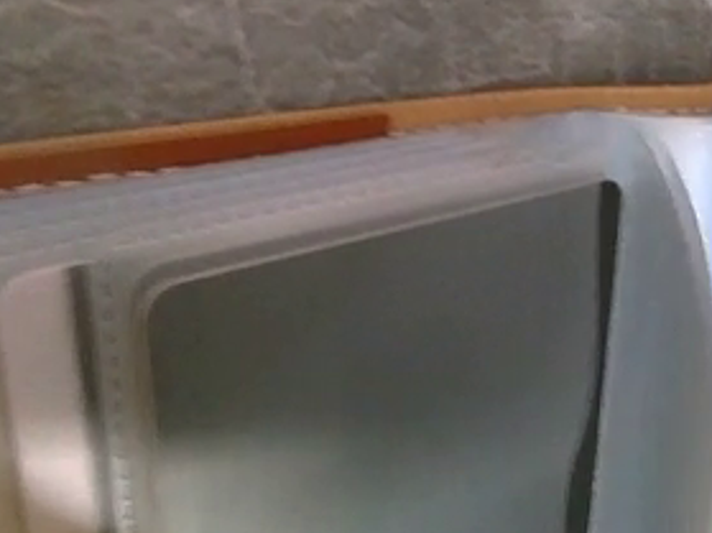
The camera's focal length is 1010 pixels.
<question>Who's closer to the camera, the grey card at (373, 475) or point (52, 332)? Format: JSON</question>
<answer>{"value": "point (52, 332)"}</answer>
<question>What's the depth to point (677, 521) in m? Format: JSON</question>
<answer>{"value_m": 0.122}</answer>
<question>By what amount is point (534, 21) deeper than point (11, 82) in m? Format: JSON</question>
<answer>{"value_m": 0.023}</answer>
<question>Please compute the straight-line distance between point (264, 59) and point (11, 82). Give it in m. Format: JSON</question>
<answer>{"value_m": 0.022}</answer>
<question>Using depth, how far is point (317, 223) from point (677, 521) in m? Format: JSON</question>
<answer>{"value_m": 0.062}</answer>
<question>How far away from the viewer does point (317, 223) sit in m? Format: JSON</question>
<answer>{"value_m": 0.096}</answer>
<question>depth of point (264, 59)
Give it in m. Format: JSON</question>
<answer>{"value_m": 0.093}</answer>
